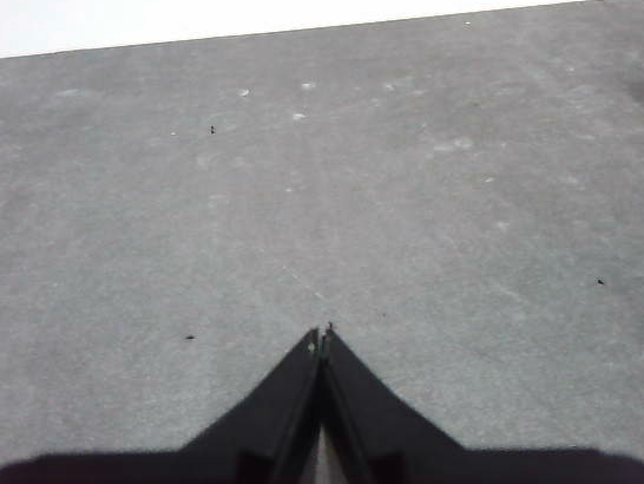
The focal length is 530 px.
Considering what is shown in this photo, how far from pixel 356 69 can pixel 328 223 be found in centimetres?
27.2

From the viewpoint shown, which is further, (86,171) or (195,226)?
(86,171)

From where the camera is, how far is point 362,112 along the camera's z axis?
474 millimetres

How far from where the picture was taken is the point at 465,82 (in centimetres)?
51.4

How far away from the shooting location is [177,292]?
300 millimetres

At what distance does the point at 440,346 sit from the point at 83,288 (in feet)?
0.66

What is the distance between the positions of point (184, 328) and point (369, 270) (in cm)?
10.6

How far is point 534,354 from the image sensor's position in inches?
9.88

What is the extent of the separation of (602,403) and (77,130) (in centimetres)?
44.9

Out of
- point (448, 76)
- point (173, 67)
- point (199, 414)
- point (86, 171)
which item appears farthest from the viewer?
point (173, 67)

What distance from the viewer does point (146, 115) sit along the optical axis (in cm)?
49.5

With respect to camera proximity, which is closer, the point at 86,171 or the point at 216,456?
the point at 216,456

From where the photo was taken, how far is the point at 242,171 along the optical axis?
404 millimetres

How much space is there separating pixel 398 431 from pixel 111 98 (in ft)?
1.73

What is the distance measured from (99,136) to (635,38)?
556 millimetres

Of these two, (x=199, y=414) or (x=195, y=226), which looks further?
(x=195, y=226)

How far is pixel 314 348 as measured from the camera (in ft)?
0.39

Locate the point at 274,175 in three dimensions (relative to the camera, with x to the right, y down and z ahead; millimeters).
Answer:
(-35, -49, 396)

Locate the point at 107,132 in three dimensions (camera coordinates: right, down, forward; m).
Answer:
(-0.187, -0.096, 0.470)

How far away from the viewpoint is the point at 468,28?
0.64 meters

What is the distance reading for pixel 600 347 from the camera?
9.92 inches

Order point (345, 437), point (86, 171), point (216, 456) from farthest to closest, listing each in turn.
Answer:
point (86, 171)
point (345, 437)
point (216, 456)

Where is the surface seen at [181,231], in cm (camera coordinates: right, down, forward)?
(-9.1, -0.7, 34.6)
